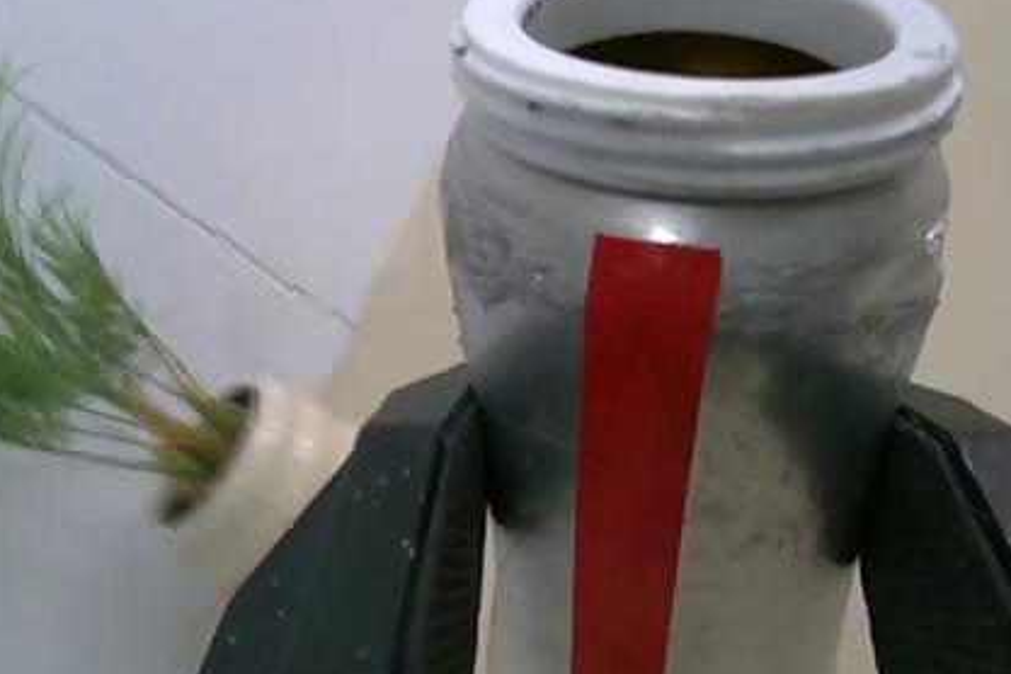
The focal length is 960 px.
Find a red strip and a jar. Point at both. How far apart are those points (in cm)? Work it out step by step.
Red strip: pixel (648, 321), depth ≈ 6.9 cm
Jar: pixel (697, 183), depth ≈ 6.6 cm
Gap in the image plane ≈ 1.0 cm
Depth gap = 6.9 - 6.6 = 0.3 cm
Total distance = √(gap in the image plane² + depth gap²) = √(1.0² + 0.3²) = 1.0 cm
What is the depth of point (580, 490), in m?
0.08
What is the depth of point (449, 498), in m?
0.07
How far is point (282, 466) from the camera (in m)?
0.47
